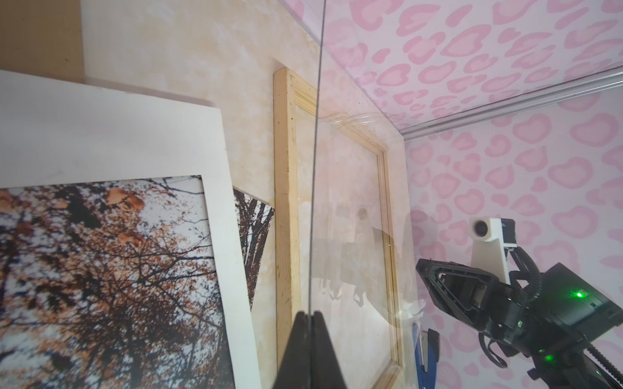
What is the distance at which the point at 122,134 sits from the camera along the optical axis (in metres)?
0.138

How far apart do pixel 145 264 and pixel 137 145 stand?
0.070 meters

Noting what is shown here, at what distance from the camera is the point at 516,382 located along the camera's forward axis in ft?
1.916

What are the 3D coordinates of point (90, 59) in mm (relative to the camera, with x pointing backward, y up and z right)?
(-132, 75, -131)

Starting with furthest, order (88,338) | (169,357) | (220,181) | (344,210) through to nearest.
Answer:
1. (344,210)
2. (220,181)
3. (169,357)
4. (88,338)

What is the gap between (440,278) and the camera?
304 mm

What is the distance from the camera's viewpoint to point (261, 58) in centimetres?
25.1

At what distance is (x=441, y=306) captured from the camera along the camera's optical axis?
311 millimetres

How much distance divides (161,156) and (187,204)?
35 millimetres

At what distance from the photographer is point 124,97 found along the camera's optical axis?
0.469ft

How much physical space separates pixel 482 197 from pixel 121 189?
31.26 inches

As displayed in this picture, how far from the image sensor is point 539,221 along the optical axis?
587 mm

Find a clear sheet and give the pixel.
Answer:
(316, 169)

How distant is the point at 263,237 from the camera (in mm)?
223

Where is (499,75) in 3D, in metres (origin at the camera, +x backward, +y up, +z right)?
(-0.519, 0.250, 0.419)

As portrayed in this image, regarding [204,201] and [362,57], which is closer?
[204,201]

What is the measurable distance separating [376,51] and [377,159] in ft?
0.643

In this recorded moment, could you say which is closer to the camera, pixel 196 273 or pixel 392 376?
pixel 196 273
